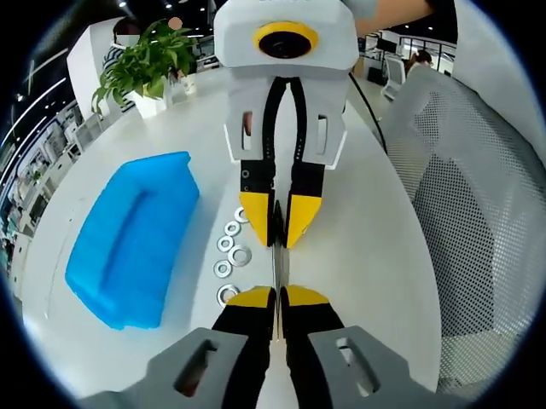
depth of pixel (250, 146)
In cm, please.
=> It's roughly 11.8 cm from the lens.
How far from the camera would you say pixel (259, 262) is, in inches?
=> Somewhere near 5.5 in.
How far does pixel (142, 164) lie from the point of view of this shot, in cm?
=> 16.6 cm or so.
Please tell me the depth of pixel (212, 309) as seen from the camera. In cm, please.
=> Maybe 11.6 cm.
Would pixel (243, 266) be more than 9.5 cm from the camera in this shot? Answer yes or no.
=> Yes.
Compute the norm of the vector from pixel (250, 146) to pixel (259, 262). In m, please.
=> 0.090 m
